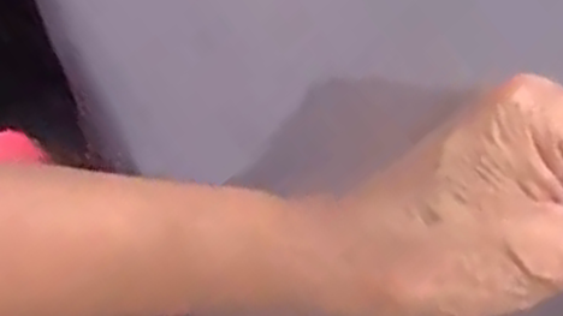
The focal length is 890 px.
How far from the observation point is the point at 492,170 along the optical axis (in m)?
0.25

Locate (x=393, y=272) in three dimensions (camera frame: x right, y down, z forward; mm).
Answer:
(32, 33, 255)

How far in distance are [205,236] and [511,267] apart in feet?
0.30

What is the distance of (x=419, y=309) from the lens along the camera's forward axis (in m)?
0.26

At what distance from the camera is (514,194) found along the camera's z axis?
252mm

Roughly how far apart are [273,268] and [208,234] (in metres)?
0.02

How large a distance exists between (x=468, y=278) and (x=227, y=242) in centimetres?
7.1

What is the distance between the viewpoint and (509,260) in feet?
0.82

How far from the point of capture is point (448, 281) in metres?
0.25

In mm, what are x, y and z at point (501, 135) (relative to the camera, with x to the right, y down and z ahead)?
(63, -6, 251)

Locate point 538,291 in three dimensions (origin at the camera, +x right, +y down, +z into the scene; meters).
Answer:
(0.076, 0.039, 0.260)

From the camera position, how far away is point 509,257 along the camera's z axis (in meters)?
0.25

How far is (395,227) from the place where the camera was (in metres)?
0.26

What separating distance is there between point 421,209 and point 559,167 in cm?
4.3

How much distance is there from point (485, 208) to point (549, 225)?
1.9 cm

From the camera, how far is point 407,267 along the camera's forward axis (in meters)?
0.25

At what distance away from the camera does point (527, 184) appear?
0.25 meters
